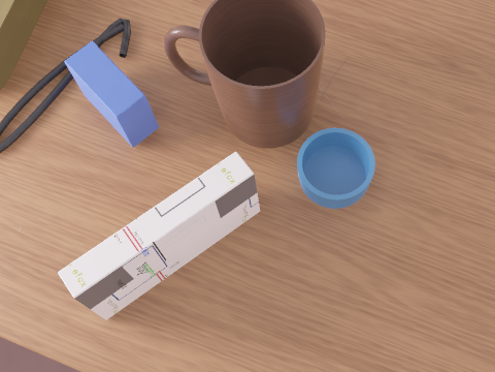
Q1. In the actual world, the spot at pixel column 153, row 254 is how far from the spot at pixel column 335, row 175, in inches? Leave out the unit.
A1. 6.9

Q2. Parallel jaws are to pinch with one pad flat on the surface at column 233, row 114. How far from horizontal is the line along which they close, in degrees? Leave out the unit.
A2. 4

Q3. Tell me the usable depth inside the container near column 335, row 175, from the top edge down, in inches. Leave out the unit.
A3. 0.9

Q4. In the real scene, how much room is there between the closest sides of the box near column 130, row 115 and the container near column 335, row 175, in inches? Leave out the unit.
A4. 5.1

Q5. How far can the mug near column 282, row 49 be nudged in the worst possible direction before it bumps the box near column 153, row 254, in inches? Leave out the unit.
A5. 1.5

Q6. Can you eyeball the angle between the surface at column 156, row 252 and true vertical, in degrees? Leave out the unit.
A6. 0

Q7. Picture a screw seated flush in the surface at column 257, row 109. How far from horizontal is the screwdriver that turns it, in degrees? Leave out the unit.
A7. 2

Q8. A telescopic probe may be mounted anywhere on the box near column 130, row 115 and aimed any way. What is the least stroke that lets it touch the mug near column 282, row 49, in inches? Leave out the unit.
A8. 1.4

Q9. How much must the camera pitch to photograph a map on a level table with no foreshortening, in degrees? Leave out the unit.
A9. 22

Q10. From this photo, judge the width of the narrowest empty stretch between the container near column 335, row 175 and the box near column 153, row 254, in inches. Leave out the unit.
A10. 1.6

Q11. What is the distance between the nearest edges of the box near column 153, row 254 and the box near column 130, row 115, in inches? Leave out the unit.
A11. 3.7

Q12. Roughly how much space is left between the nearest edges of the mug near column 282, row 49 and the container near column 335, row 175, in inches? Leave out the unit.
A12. 0.5

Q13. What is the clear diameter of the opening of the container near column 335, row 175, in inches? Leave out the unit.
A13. 2.2

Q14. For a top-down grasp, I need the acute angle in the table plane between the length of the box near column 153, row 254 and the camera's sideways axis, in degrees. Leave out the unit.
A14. 36

